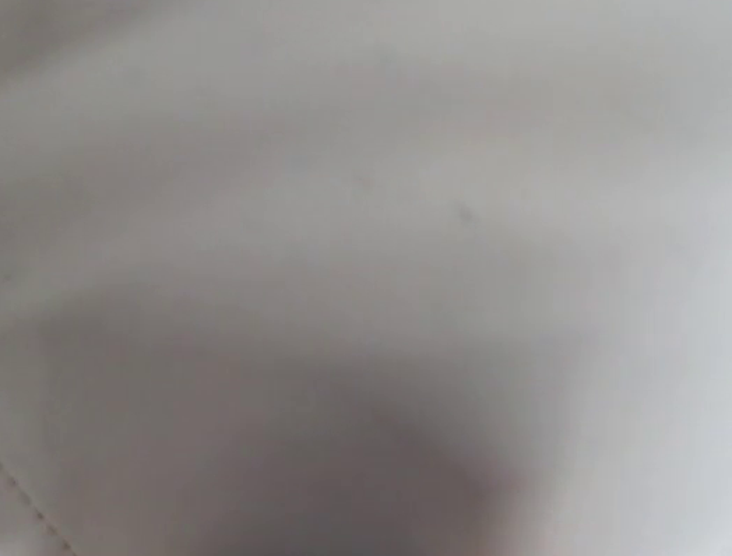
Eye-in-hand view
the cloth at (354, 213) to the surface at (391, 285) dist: 1.1 cm.
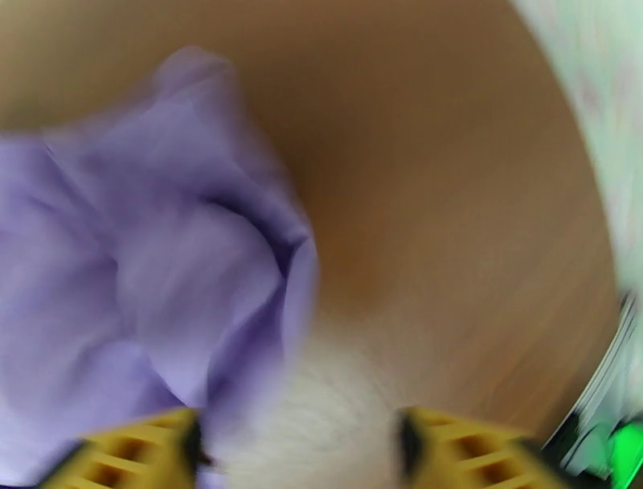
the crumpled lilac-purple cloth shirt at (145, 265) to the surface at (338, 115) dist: 13.6 cm.
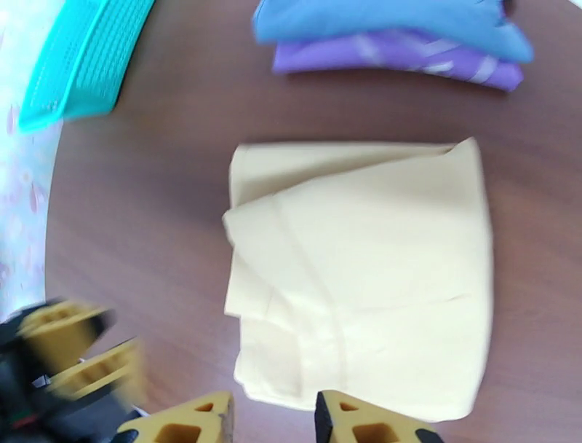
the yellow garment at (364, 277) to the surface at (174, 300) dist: 21.2 cm.
